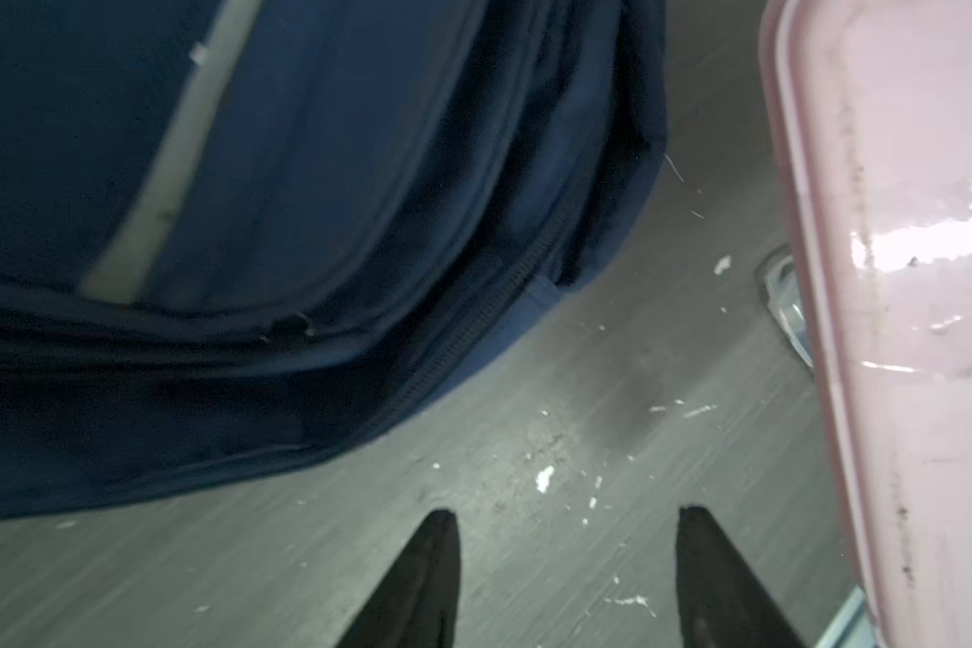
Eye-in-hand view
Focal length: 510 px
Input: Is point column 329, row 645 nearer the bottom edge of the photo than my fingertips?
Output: yes
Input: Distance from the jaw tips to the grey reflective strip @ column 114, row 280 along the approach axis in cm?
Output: 3.9
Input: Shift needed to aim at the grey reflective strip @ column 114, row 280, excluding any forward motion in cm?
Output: 10.0 left / 3.1 up
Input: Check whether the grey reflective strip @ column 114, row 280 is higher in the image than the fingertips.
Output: yes
